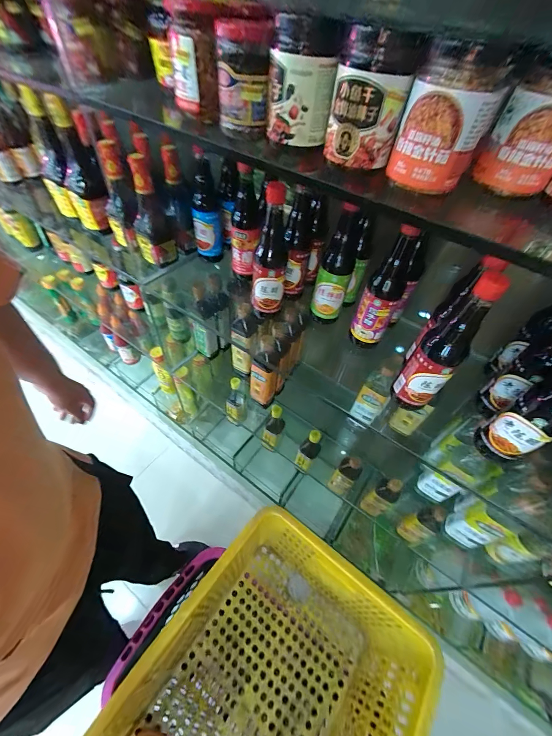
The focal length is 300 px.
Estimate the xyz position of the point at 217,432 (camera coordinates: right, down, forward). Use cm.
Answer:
(-24.9, 27.7, 128.6)

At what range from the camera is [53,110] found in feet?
1.94

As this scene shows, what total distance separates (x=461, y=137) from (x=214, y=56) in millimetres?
257

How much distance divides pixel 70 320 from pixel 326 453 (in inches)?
50.61

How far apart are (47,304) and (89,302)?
226 mm

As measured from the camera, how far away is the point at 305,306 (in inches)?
29.62

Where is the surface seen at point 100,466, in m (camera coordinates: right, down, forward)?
(-0.364, 0.203, 0.623)

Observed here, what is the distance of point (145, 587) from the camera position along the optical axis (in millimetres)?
1066

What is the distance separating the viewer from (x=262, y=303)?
582mm

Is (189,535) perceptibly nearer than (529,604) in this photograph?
No

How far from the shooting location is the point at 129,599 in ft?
3.47

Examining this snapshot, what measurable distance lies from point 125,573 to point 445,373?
38.13 inches

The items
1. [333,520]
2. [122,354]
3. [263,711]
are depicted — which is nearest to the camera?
[263,711]

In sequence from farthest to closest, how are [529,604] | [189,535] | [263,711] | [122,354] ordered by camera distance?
[189,535] > [122,354] > [529,604] > [263,711]

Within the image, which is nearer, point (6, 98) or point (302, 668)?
point (302, 668)

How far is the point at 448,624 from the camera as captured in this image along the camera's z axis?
90.2 centimetres

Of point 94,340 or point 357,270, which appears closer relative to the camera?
point 357,270

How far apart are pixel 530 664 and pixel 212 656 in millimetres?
973

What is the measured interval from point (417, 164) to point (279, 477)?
1.12 metres

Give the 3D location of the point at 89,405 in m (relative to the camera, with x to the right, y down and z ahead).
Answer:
(-0.412, 0.084, 0.667)

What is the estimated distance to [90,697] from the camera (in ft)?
2.39

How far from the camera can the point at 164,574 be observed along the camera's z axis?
1091 millimetres

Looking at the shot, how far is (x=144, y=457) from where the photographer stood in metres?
1.49
